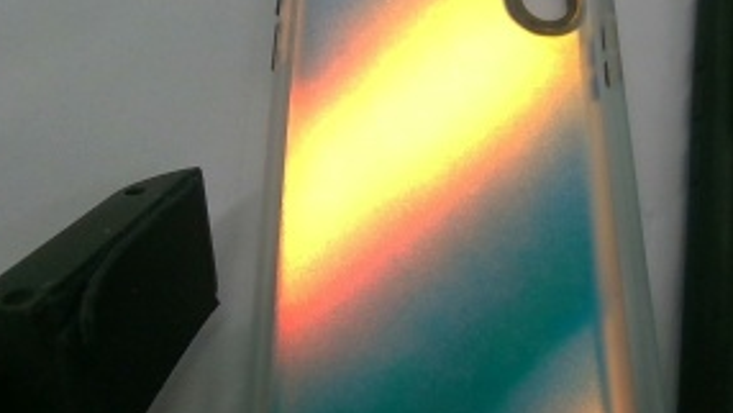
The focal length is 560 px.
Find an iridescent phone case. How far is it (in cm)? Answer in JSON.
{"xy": [449, 219], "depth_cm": 10.8}
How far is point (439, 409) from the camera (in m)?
0.090
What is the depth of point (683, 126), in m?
0.133
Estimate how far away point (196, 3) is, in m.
0.120
